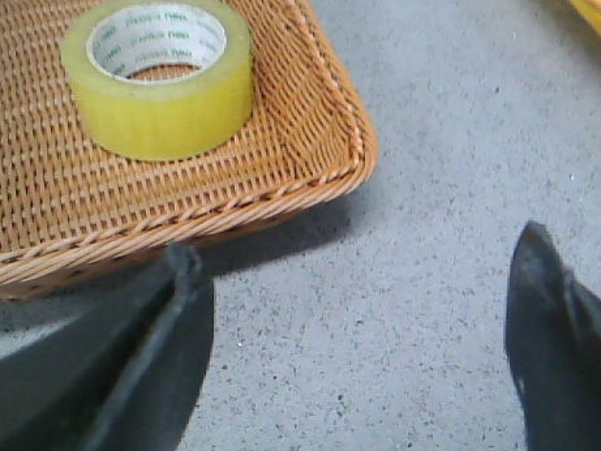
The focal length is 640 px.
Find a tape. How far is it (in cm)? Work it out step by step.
Location: (177, 117)
Opposite edges: (70, 84), (250, 66)
Size in the image = √((250 - 70)² + (84 - 66)²) = 181 px
Physical size ≈ 10.3 cm
Depth = focal length × physical size / size in the image = 640 × 10.3 / 181 = 36.4 cm
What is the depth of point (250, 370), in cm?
32.4
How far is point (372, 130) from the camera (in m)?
0.354
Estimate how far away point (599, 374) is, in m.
0.082
